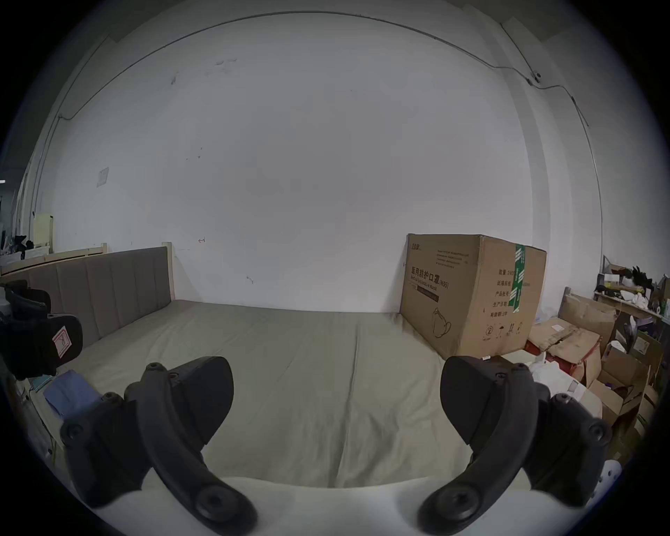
The range from the camera to point <477, 230> is 113.0 cm.
A string stretched from point <433, 199> to point <418, 150> would measure 32.7 cm.
Looking at point <253, 409> and point <418, 150>, what sits nearer the lens is point <253, 409>.
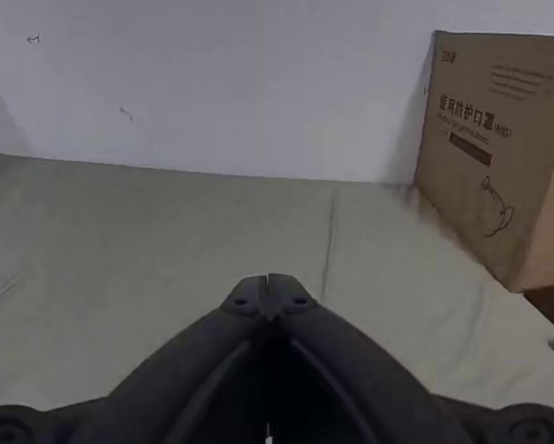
The range from the camera to point <407, 212> is 99.6 cm.
A string stretched from point <336, 439> to point <117, 18> would measure 115.4 cm.
Looking at point <336, 439> and point <155, 15>, what sits nearer the lens is point <336, 439>.
